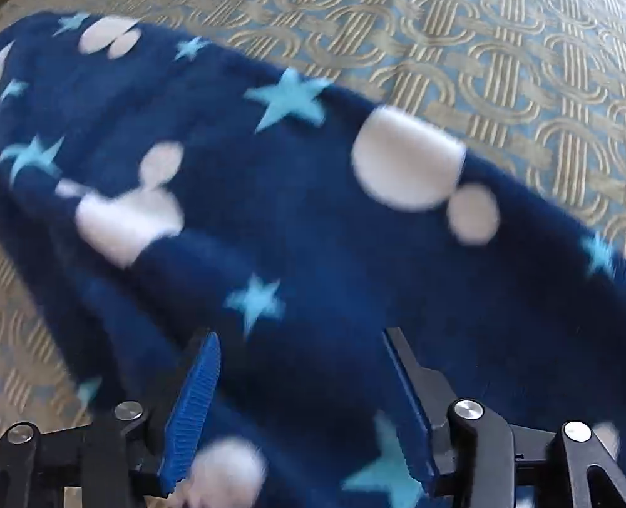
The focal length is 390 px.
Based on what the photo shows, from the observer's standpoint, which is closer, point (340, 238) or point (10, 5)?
point (340, 238)

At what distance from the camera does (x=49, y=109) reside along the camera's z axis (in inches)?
9.09

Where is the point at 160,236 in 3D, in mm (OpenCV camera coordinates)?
(-72, -8, 174)

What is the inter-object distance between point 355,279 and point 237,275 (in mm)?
53

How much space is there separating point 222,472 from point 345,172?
149 mm

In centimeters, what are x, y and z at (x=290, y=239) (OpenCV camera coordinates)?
(-1.0, -0.7, 18.2)

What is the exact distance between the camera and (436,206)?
0.593ft

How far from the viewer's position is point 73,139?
0.218m

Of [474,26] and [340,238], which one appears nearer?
[340,238]

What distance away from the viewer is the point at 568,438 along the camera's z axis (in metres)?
0.065

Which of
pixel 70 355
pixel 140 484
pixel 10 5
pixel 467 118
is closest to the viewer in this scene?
pixel 140 484

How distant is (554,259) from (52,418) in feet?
0.942

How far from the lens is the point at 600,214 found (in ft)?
0.686

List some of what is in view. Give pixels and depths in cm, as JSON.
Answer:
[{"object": "navy pants", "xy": [296, 234], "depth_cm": 18.3}]

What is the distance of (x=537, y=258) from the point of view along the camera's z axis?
163 mm

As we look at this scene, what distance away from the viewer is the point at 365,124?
0.647 ft

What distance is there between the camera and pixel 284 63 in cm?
26.1

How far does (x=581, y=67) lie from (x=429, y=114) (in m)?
0.175
